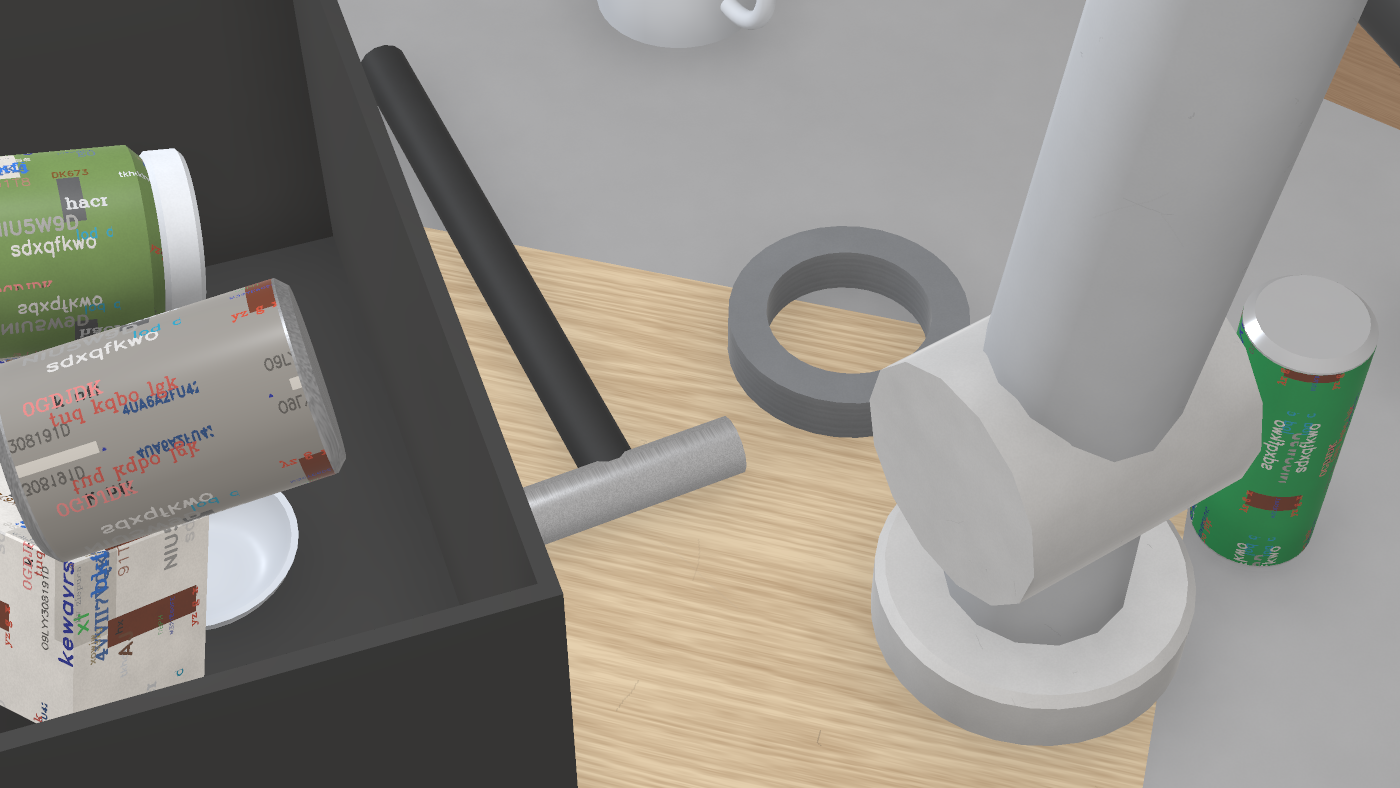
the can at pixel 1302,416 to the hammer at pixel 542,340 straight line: 33.8 centimeters.
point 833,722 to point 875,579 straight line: 6.1 centimeters.
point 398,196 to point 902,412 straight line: 20.4 centimeters.
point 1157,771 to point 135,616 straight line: 40.6 centimeters.
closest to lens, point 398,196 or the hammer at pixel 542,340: Point 398,196.
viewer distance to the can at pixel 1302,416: 89.3 centimeters.
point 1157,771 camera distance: 90.7 centimeters.
